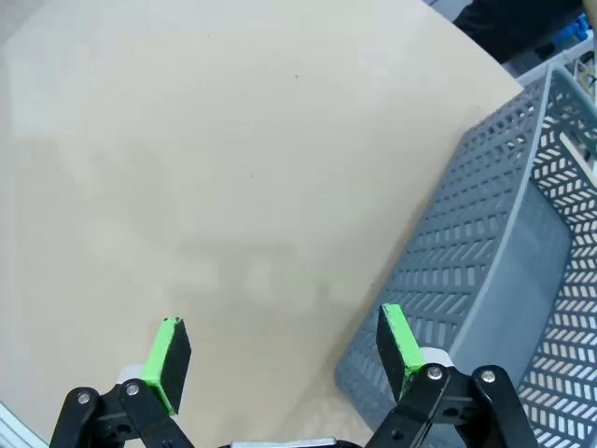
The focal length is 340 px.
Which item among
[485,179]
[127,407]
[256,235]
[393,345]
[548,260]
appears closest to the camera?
[127,407]

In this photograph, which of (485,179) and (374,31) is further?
(374,31)

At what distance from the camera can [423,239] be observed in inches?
9.88

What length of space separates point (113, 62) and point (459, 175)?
31.4 centimetres

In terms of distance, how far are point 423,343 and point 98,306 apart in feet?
0.732

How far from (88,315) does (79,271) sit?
3.4 centimetres

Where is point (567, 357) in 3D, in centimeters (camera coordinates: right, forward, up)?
(27.0, 24.6, -12.2)

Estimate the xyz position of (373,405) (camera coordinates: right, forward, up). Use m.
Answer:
(0.041, 0.167, -0.094)

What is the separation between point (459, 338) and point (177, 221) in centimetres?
20.0

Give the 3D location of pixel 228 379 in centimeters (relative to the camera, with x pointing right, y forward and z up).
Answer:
(-5.2, 23.5, -10.8)

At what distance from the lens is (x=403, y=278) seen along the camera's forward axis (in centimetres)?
24.2

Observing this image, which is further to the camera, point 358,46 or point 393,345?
point 358,46

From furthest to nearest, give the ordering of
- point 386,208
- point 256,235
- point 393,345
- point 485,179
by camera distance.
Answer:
point 386,208 → point 256,235 → point 485,179 → point 393,345

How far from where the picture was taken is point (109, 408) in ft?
0.271

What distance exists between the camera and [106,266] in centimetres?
22.6

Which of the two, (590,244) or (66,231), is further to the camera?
(590,244)

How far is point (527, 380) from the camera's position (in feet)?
0.907

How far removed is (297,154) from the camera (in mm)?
266

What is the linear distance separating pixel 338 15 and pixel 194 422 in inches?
15.28

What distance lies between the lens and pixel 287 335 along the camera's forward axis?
24.8 cm

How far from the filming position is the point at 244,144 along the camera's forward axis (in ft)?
0.844

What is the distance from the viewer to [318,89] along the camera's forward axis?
0.906ft

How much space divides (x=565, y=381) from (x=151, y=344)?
371mm
